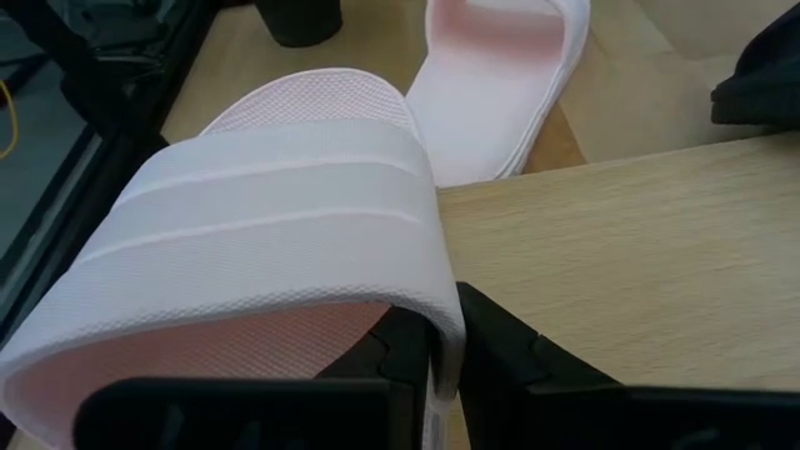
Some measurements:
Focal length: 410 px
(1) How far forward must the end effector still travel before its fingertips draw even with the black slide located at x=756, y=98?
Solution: 3.2 inches.
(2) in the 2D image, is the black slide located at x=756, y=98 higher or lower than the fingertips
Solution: Higher.
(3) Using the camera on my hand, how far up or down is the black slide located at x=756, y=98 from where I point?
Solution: Up: 2.0 inches.
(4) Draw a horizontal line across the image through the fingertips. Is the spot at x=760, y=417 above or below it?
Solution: Below.
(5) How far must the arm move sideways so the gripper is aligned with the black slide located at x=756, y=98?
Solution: Right: 5.5 inches.
